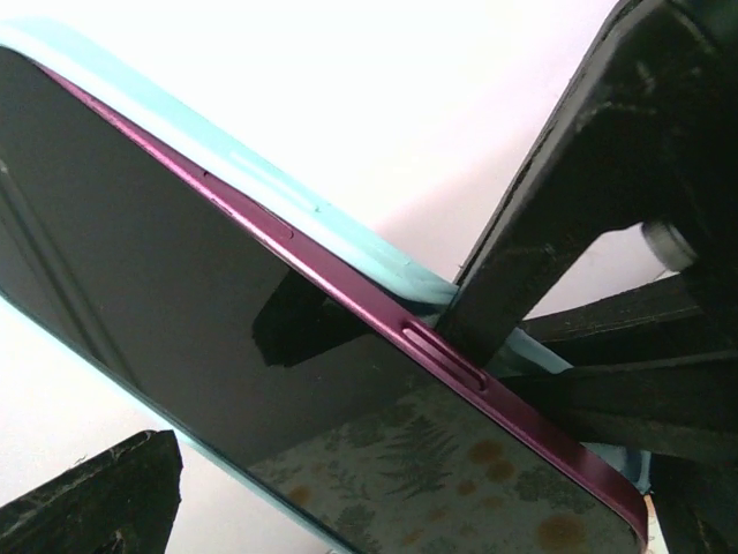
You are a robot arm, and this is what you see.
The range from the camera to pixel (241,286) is 9 cm.
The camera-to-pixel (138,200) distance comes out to 9 cm.
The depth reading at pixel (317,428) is 10 cm.
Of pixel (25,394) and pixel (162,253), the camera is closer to pixel (162,253).
